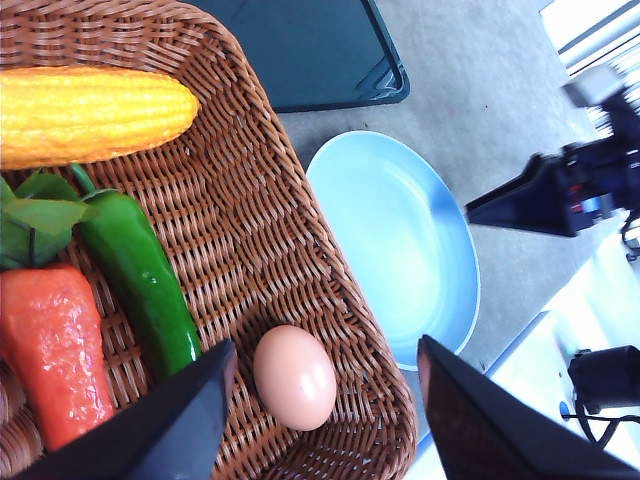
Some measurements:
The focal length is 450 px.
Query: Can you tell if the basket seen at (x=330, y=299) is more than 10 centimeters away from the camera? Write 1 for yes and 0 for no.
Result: 1
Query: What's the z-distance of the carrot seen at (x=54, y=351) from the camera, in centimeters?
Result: ~18.5 centimeters.
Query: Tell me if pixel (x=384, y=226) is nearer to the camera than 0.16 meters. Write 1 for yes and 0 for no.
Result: 0
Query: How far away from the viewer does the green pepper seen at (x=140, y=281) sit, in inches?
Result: ~8.7 inches.
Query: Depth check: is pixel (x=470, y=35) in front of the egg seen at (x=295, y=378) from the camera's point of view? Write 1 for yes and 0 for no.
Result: 0
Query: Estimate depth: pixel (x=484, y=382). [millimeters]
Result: ~98 millimeters.
